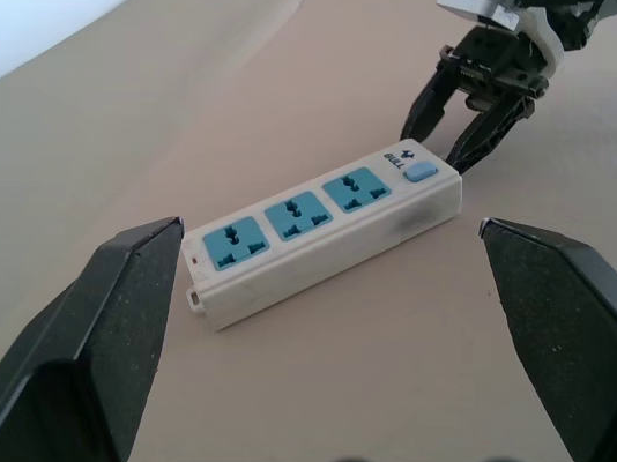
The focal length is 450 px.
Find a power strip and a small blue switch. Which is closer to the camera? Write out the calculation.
Power strip: pixel (253, 258), depth ≈ 26.3 cm
Small blue switch: pixel (424, 169), depth ≈ 29.2 cm
Comparison: 26.3 < 29.2
Closer: power strip
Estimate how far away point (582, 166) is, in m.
0.32
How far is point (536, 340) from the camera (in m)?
0.08
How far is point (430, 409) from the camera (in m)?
0.21
